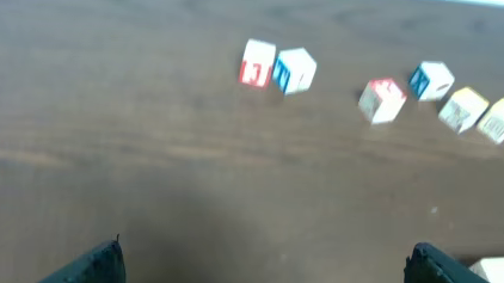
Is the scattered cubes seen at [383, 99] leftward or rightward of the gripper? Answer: Right.
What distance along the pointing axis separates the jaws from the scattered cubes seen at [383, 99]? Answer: About 0.276 meters.
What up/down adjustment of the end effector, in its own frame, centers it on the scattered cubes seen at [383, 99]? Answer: Down by 0.069 meters.
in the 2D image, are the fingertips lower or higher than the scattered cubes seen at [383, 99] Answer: Lower.
